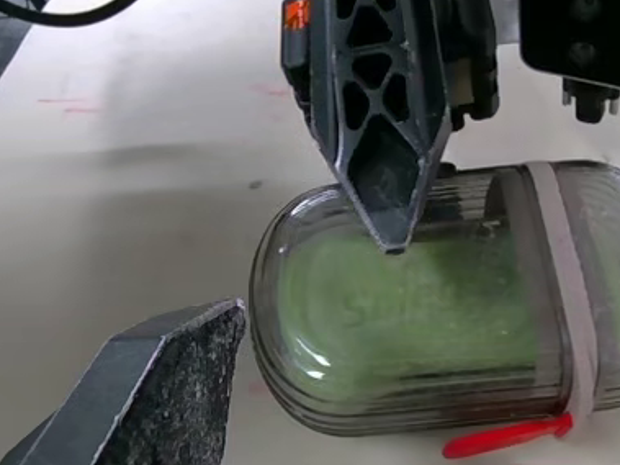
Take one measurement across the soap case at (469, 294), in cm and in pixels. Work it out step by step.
Real size ≈ 6.5 cm
Endpoints: (456, 172), (484, 426)
Size in pixels = √((484 - 456)² + (426 - 172)²) = 256 px
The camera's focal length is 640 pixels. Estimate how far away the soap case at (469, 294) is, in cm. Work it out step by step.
Distance = focal length · real size / size in pixels = 640 · 6.5 / 256 = 16.2 cm
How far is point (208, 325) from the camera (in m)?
0.086
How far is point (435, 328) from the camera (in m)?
0.148
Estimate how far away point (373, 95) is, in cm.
13.9
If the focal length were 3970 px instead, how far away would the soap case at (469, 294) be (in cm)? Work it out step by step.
Distance = focal length · real size / size in pixels = 3970 · 6.5 / 256 = 100.8 cm
